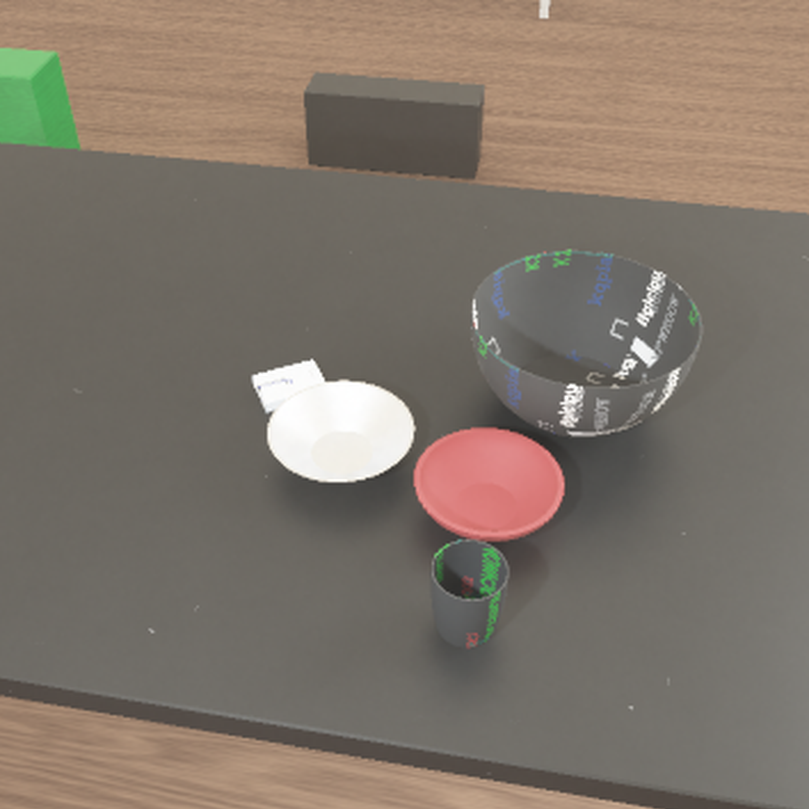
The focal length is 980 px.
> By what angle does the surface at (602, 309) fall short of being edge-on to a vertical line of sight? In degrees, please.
26°
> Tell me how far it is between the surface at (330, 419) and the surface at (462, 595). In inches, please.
9 in
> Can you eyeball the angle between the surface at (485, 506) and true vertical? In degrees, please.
90°
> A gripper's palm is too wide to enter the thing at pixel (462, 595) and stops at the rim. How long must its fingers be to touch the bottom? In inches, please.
2 in
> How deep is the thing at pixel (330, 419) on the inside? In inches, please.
1 in
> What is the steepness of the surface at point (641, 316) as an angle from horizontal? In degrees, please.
68°
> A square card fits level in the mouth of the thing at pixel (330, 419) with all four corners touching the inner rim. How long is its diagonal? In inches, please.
5 in
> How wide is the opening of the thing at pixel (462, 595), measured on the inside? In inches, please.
2 in
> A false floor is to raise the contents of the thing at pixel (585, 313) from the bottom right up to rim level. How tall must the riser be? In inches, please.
4 in
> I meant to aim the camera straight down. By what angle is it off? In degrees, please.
48°
